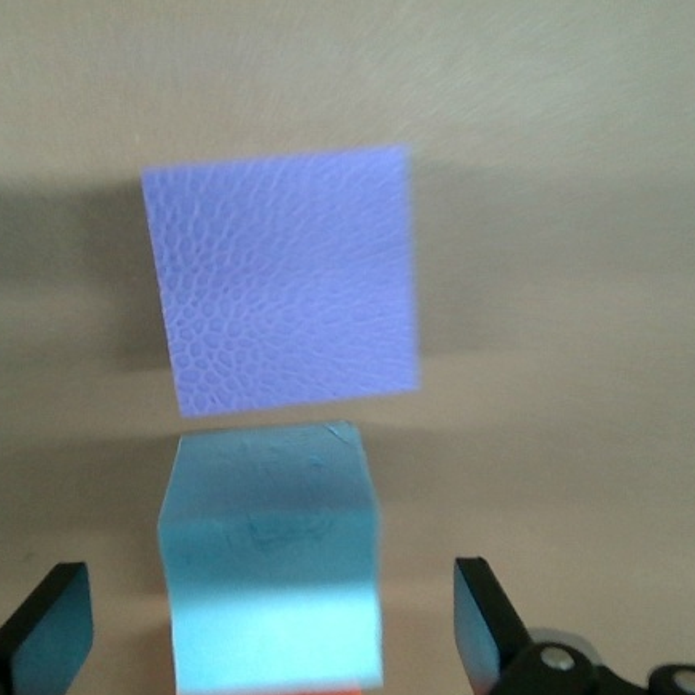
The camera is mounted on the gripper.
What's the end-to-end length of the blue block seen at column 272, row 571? I'd say 81 mm.
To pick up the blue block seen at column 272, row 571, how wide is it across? Roughly 53 mm.
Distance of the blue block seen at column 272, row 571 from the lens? Roughly 153 mm.
